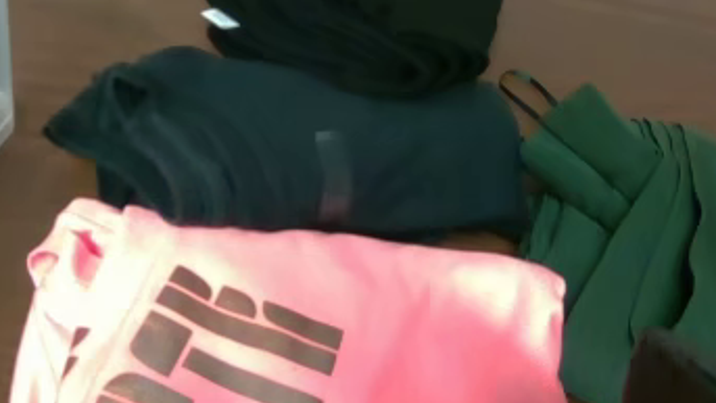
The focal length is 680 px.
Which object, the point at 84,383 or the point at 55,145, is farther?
the point at 55,145

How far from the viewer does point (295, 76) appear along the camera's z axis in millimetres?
338

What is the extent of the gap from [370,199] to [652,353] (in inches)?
7.93

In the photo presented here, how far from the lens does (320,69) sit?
35.8 centimetres

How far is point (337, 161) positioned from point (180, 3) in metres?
0.216

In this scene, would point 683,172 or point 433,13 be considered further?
point 433,13

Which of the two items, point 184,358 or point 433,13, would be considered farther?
point 433,13

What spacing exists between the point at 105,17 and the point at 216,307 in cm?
27.2

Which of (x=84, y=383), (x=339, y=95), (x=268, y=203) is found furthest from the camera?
(x=339, y=95)

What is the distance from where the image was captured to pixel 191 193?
0.277 meters

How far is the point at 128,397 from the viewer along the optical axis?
0.650 ft

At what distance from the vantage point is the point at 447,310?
0.233m

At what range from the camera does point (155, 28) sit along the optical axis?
0.416 meters

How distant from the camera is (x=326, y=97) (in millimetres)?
325

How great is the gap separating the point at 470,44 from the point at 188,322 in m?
0.229

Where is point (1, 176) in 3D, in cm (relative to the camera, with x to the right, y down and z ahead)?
(-17.2, -1.1, 31.1)

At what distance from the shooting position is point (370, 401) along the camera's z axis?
8.43 inches

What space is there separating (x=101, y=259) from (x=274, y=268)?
0.195 feet

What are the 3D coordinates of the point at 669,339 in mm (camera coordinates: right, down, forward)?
(41, 18, 96)

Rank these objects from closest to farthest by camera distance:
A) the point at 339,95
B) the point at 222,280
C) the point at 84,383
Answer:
the point at 84,383, the point at 222,280, the point at 339,95

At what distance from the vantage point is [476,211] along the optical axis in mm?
304

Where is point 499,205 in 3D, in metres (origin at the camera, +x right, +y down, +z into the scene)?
(0.061, 0.001, 0.307)

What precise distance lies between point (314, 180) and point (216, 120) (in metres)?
0.055
